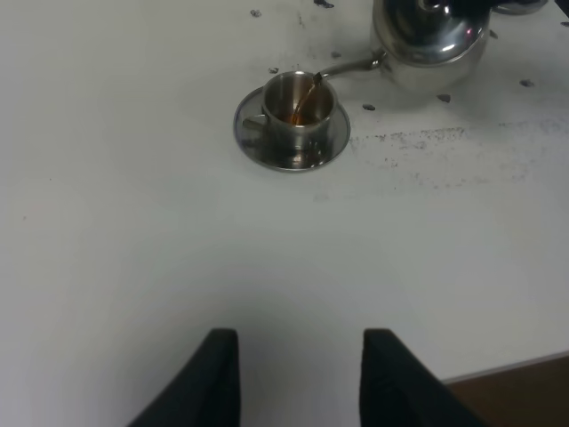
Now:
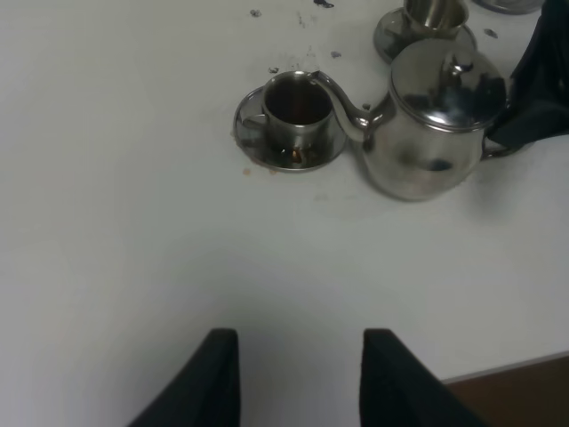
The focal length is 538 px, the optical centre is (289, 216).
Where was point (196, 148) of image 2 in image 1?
[197, 148]
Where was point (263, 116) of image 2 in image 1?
[263, 117]
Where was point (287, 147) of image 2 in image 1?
[288, 147]
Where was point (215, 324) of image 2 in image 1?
[215, 324]
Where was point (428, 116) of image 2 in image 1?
moved
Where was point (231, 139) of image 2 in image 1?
[232, 139]
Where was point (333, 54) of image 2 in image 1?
[333, 54]
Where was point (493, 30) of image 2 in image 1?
[494, 31]
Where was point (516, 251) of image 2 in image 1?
[518, 250]
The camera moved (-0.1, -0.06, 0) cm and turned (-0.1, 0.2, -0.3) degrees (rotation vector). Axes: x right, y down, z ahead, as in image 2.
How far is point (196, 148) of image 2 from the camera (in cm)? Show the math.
In image 1: (197, 148)
Lens distortion: small
With the camera's turn undone = (197, 148) rotated by (0.1, -0.2, 0.3) degrees = (195, 147)
Disparity in x = 195 − 196 = -1 px, too small to triangulate
Estimated depth ≈ 43.5 cm
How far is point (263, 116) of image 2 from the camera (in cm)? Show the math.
In image 1: (263, 117)
Lens distortion: small
With the camera's turn undone = (263, 117) rotated by (0.1, -0.2, 0.3) degrees = (262, 116)
Disparity in x = 262 − 263 = -1 px, too small to triangulate
Estimated depth ≈ 43.6 cm
